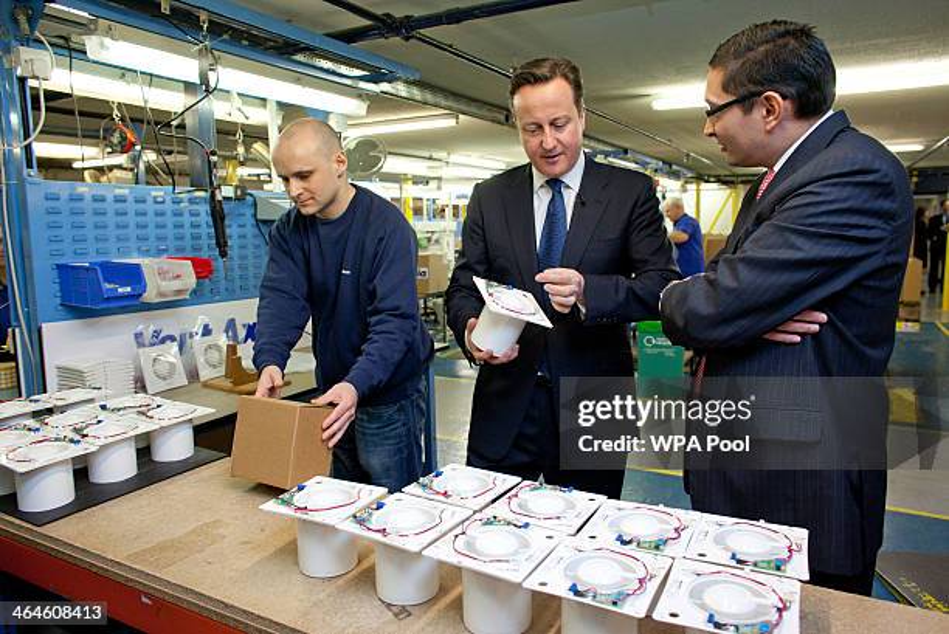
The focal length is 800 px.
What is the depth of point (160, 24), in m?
2.108
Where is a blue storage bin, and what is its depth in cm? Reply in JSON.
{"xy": [101, 284], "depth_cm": 212.7}
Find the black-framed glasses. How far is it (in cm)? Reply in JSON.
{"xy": [732, 103], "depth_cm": 133.4}
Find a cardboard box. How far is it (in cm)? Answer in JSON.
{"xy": [279, 442], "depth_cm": 144.0}
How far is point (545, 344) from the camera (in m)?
1.619
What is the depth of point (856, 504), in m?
1.257
